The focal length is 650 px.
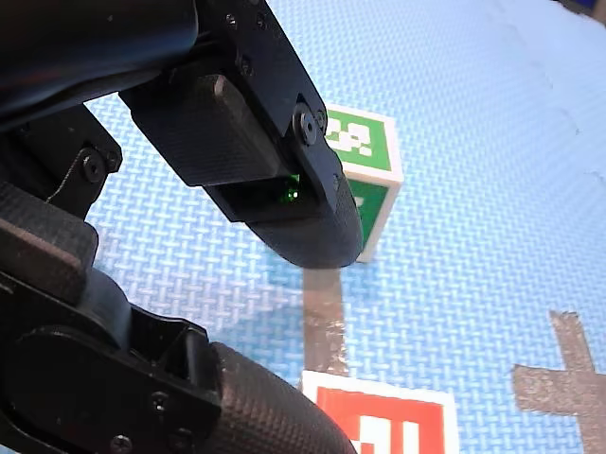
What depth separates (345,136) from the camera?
7.20 inches

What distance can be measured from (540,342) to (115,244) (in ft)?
0.441

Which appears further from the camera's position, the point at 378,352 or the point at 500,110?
the point at 500,110

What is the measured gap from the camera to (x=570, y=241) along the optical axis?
22.4 cm

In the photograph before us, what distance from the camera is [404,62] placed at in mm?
295

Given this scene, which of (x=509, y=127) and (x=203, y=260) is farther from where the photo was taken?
(x=509, y=127)

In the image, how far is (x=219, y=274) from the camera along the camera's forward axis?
7.18 inches

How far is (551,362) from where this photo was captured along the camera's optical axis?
179 mm

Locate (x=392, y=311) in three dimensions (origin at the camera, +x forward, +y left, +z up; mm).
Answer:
(185, -37, -16)

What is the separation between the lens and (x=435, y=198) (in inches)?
8.87

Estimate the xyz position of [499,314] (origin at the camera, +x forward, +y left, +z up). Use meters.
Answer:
(0.189, -0.074, -0.019)

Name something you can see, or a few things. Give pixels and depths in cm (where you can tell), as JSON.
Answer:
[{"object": "red cube", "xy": [383, 427]}, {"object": "green cube", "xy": [365, 156], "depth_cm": 17.7}]

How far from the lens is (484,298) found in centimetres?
19.4

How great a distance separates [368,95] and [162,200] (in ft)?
0.379

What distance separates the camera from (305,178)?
0.416 feet

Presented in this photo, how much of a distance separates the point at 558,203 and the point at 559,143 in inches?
2.08

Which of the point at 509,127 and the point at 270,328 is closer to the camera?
the point at 270,328

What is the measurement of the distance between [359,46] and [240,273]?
0.543ft
